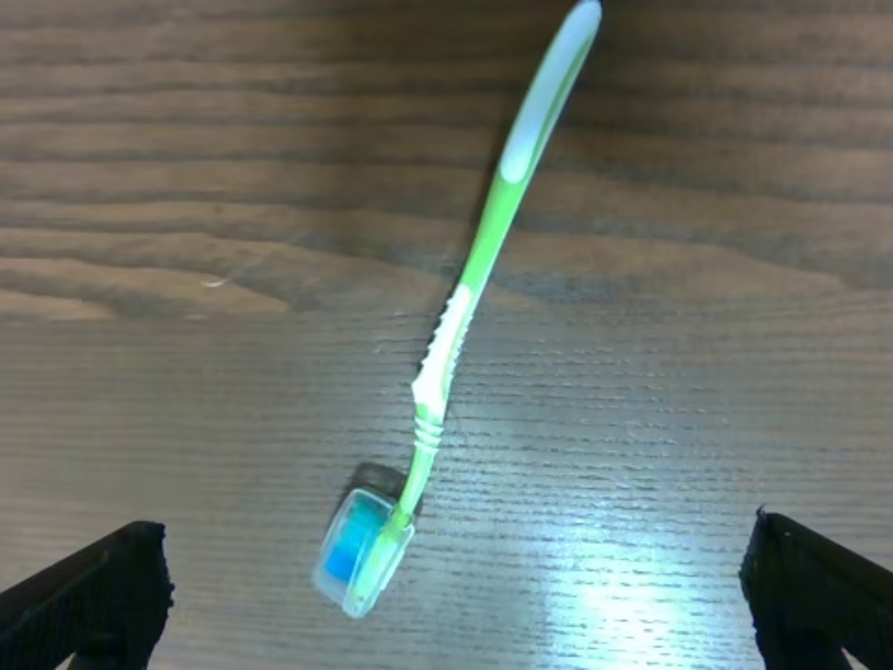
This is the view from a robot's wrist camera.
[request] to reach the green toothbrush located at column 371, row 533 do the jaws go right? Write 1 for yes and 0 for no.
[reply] 0
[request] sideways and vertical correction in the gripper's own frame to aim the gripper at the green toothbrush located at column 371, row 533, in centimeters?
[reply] It's 2.2cm left and 6.3cm down.
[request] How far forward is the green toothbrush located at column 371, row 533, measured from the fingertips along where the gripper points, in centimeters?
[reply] 6.8cm ahead.
